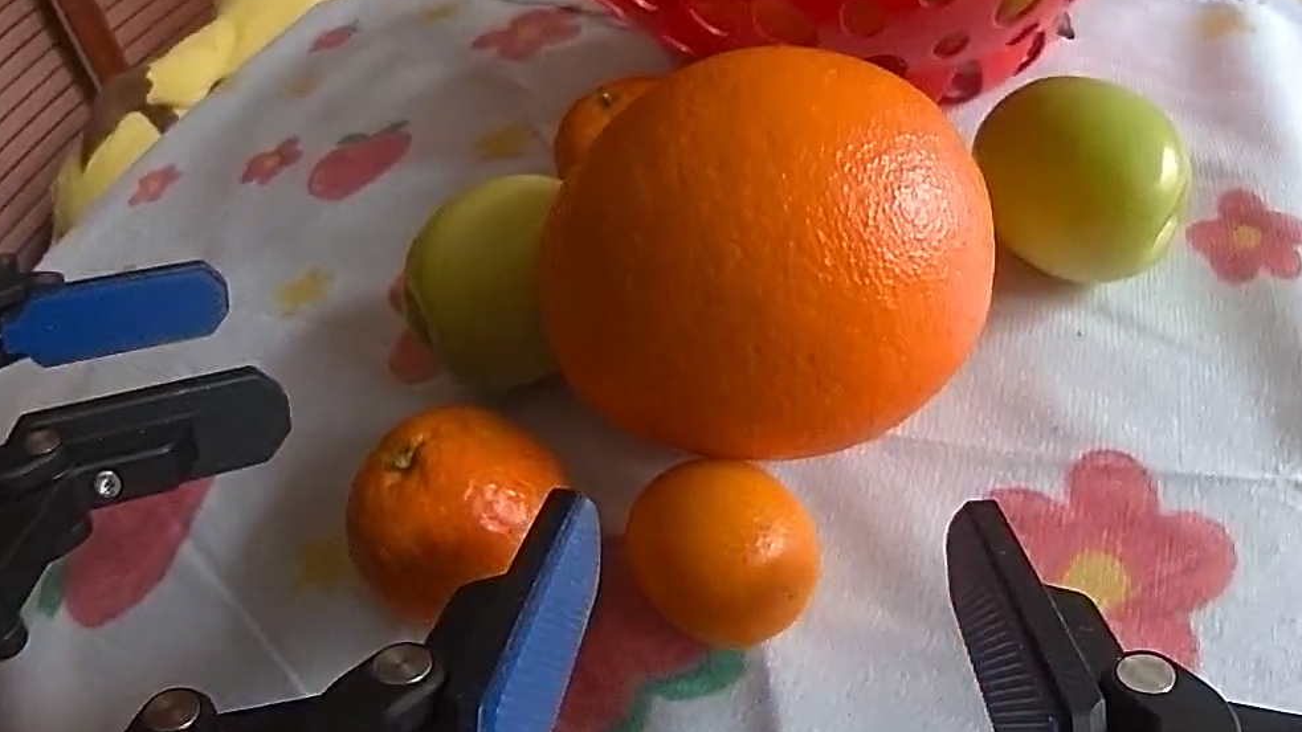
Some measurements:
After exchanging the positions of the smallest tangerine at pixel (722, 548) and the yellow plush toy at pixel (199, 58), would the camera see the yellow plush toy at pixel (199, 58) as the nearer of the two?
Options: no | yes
yes
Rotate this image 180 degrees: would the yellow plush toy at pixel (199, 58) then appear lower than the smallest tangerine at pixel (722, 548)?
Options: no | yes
yes
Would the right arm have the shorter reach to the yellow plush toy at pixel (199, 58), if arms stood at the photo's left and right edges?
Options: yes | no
no
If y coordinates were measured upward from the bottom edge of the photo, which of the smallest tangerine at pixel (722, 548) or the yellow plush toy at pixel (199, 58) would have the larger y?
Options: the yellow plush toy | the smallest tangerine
the yellow plush toy
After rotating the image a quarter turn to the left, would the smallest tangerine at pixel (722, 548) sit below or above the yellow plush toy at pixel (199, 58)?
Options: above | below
above
